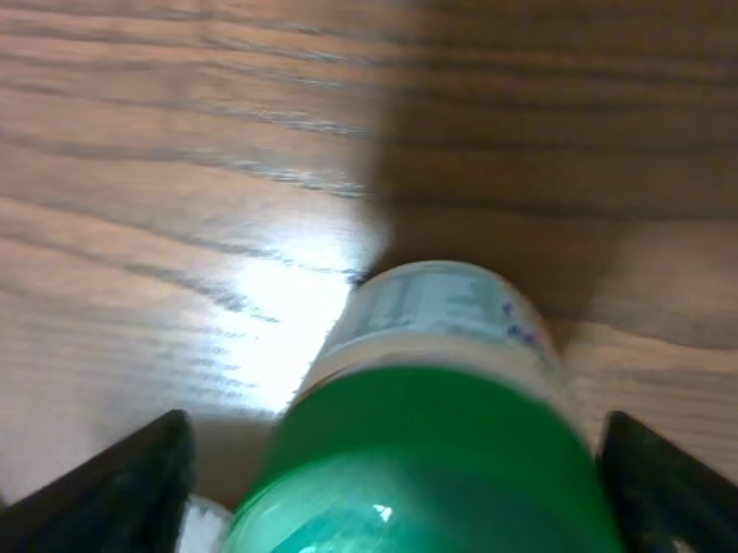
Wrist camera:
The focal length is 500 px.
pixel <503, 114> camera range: 127 millimetres
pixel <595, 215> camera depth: 131 millimetres
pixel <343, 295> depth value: 153 millimetres
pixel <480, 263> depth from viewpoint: 141 millimetres
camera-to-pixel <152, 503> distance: 64 millimetres
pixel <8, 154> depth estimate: 156 millimetres
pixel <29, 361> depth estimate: 183 millimetres
